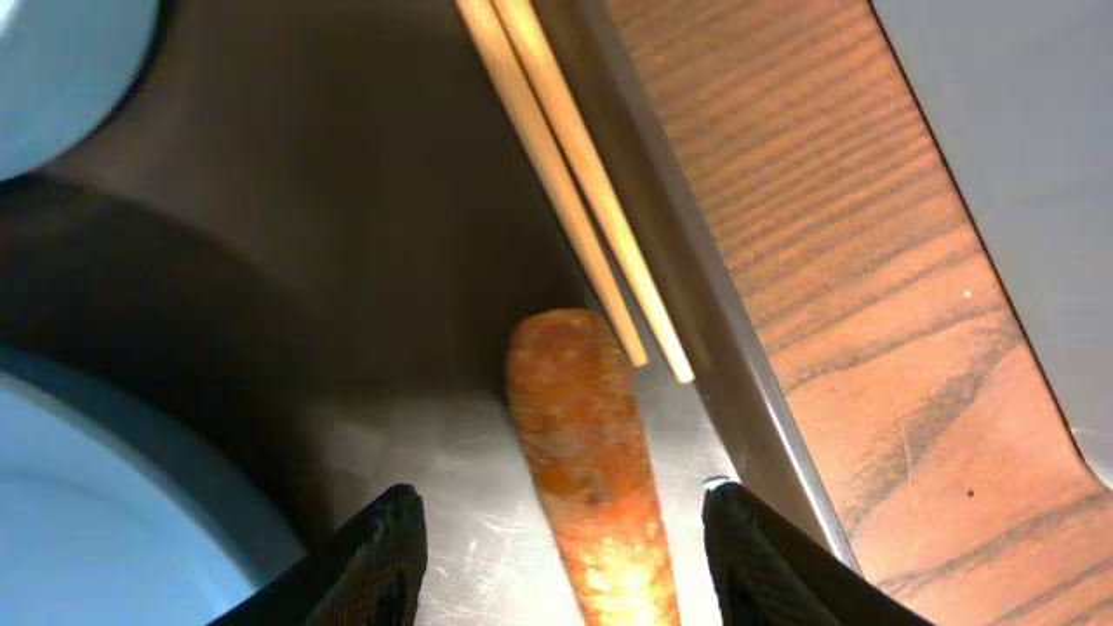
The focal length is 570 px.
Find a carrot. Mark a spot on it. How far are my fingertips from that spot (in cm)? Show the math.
Where the fingertips would meet: pixel (555, 514), depth ≈ 9.5 cm
Carrot: pixel (569, 376), depth ≈ 11.2 cm
Forward = object depth - fingertip depth = 11.2 - 9.5 = 1.7 cm
Right of the fingertips ≈ 0.3 cm
Down from the fingertips ≈ -2.1 cm
Distance = √(forward² + right² + down²) = √(1.7² + 0.3² + (-2.1)²) = 2.7 cm
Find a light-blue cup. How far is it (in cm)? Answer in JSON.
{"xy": [75, 42], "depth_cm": 10.1}
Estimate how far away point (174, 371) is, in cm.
13.2
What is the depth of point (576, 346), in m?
0.114
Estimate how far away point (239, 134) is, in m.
0.130
